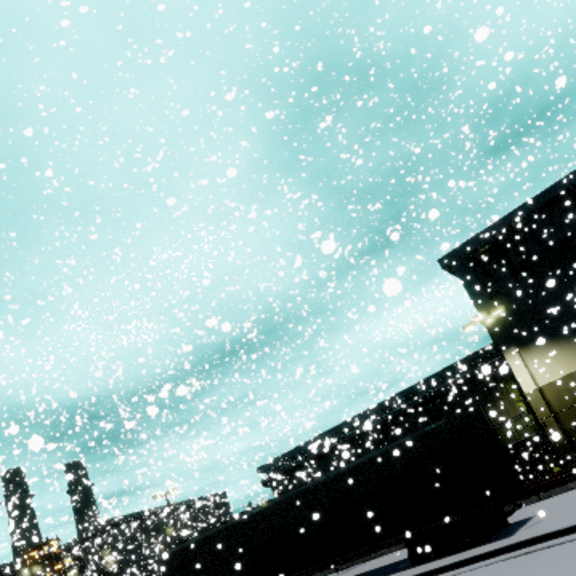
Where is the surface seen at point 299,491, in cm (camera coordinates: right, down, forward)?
(41, 735, 1740)

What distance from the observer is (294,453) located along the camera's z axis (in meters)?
52.0

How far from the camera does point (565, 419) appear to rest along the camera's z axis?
3012cm

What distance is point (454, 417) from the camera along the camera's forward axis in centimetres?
1455

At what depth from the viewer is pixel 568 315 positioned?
31.2 metres

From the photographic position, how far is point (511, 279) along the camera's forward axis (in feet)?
111

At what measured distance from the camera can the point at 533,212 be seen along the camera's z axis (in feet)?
109

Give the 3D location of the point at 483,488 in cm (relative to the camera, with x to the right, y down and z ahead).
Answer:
(554, 571, 1358)

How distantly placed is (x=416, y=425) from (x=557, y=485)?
18199 mm

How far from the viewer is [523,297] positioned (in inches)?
1300

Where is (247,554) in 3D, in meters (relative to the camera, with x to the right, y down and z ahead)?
(-1.54, 10.30, 18.44)

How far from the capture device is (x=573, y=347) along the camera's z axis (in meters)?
30.7

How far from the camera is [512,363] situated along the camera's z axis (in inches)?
1266

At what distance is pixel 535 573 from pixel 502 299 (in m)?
26.7
